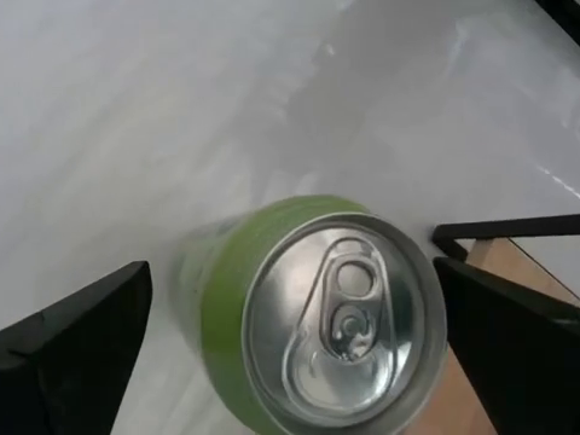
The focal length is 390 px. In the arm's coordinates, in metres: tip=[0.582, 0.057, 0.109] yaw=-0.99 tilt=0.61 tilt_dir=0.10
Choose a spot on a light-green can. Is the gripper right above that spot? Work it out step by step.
Light-green can: pixel (338, 320)
Spot straight below the gripper: (292, 285)
Error right in the image ≈ 0.000 m
Error up in the image ≈ -0.007 m
Image right, in the arm's axes = (cos(yaw), sin(yaw)) = (cos(-0.99), sin(-0.99)) = (0.549, -0.836)
Image up, in the arm's axes = (-sin(yaw), cos(yaw)) = (0.836, 0.549)
Move = error right × image right + error up × image up = 0.000 × (0.549, -0.836) + (-0.007) × (0.836, 0.549) = (-0.006, -0.004) m
Goal = tip + move = (0.582, 0.057) + (-0.006, -0.004) = (0.576, 0.053) m
Distance to move = √((-0.006)² + (-0.004)²) = 0.007 m
Lined up (within 0.02 m)? 0.007 < 0.02, so yes
